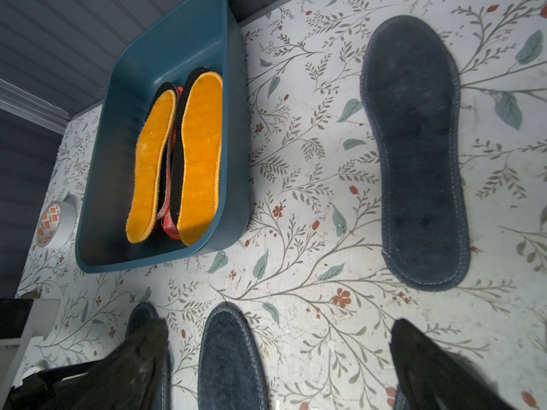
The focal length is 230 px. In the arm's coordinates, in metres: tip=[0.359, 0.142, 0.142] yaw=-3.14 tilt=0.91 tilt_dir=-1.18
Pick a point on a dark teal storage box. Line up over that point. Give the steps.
Dark teal storage box: at (196, 38)
Where the gripper would land: (346, 311)
Offset right in the picture ≈ -0.194 m
Offset up in the picture ≈ 0.371 m
Picture right, in the arm's axes = (cos(yaw), sin(yaw)) = (cos(-3.14), sin(-3.14)) = (-1.000, -0.002)
Picture up, in the arm's axes = (-sin(yaw), cos(yaw)) = (0.002, -1.000)
Move = offset right × picture right + offset up × picture up = -0.194 × (-1.000, -0.002) + 0.371 × (0.002, -1.000) = (0.195, -0.371) m
New position = tip + move = (0.359, 0.142) + (0.195, -0.371) = (0.554, -0.229) m
Distance to move = √(0.195² + (-0.371)²) = 0.419 m
Already lined up (within 0.02 m)? 0.419 ≥ 0.02, so no
